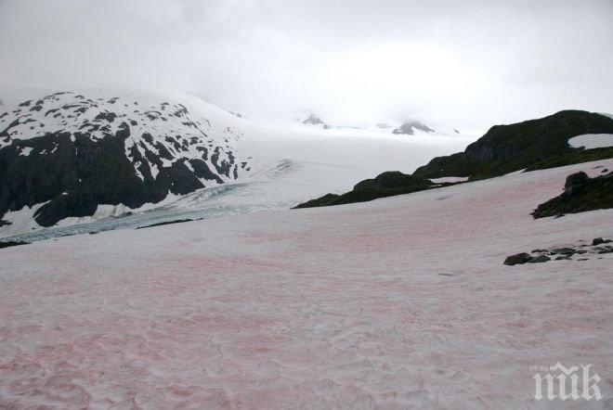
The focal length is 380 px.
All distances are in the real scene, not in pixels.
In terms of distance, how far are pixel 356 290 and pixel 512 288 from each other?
4.04 m

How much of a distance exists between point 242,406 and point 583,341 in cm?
538

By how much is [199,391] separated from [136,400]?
3.06 ft

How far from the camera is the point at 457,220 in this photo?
2638 cm

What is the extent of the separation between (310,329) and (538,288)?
5.56 metres

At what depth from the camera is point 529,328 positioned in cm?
696

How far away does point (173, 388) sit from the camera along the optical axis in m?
5.95

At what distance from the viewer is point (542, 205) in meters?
23.8

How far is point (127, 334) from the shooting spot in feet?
28.3

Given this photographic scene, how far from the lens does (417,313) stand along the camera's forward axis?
8.53 metres

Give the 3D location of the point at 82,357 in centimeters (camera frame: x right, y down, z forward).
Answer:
(-435, 296, 743)

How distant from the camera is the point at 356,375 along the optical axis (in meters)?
5.86

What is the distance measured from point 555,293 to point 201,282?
10734mm

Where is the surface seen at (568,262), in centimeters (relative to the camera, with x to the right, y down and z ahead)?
(748, 163, 1092)

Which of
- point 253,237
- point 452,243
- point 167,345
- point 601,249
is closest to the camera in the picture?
point 167,345

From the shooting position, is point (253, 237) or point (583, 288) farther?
point (253, 237)

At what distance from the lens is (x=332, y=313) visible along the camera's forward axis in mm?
9086

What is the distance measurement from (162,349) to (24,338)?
371cm

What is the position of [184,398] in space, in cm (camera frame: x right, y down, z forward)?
(-179, 284, 562)

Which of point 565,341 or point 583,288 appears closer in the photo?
point 565,341

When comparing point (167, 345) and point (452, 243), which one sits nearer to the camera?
point (167, 345)

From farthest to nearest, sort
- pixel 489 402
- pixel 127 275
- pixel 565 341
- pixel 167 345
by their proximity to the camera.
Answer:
pixel 127 275
pixel 167 345
pixel 565 341
pixel 489 402

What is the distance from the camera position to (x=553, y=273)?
10.1 metres
